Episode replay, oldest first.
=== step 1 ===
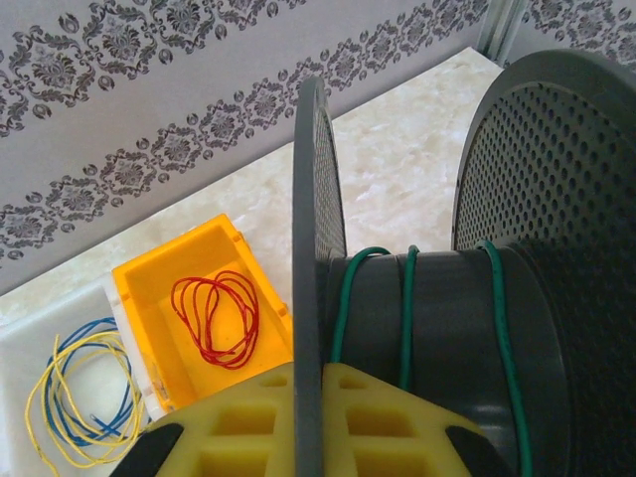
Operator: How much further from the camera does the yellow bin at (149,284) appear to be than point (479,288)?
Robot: 271 millimetres
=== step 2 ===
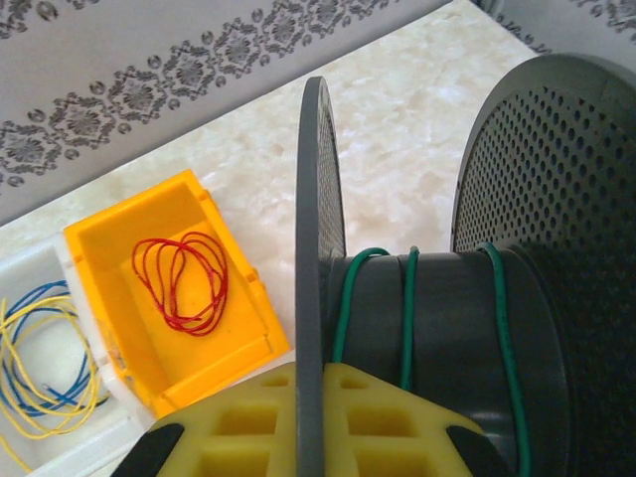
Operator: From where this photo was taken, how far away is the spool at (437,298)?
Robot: 117 millimetres
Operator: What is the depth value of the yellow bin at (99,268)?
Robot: 338 millimetres
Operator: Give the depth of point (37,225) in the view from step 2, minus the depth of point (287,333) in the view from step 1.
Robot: 87 millimetres
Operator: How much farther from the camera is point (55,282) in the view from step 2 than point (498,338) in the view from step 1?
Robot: 243 millimetres
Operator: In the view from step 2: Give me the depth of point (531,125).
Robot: 111 millimetres
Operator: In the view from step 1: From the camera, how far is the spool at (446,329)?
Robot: 113 millimetres
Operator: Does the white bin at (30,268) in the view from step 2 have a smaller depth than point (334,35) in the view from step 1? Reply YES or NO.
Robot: YES
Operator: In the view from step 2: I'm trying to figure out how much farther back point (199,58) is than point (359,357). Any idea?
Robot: 303 millimetres
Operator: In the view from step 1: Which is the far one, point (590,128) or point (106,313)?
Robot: Point (106,313)
